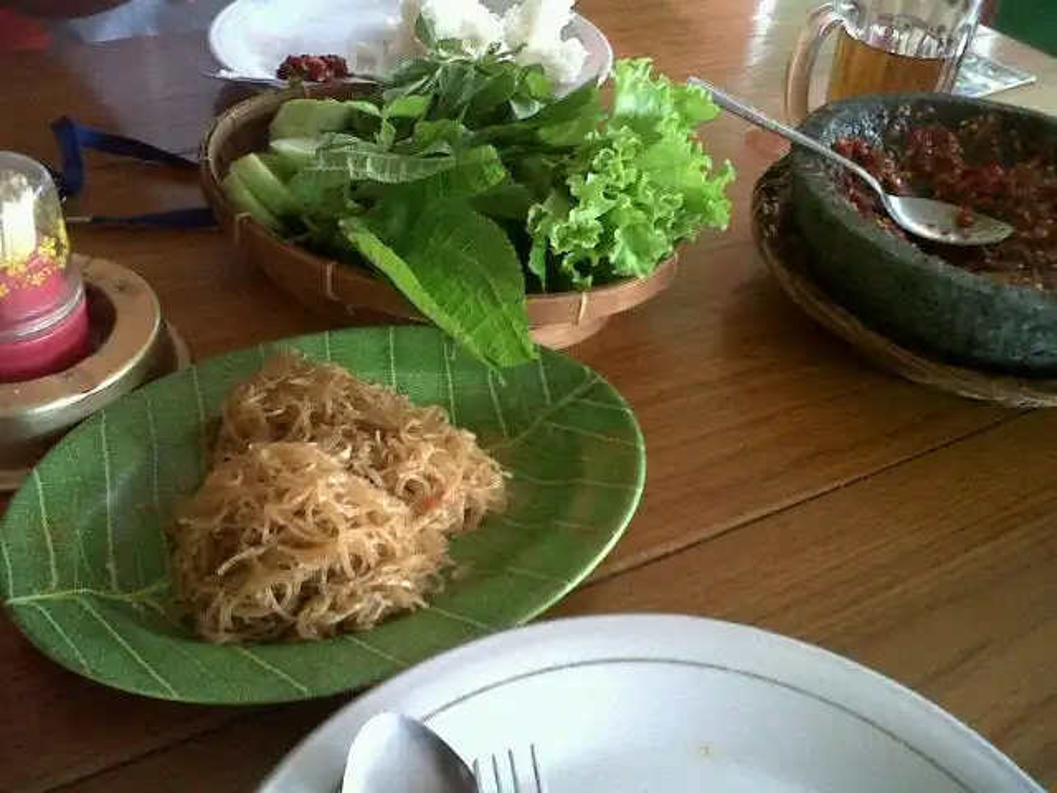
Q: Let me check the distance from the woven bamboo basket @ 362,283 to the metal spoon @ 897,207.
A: Just about 28 centimeters.
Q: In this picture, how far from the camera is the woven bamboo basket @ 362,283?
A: Roughly 74 centimeters from the viewpoint.
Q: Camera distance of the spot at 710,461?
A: The depth is 74 centimeters.
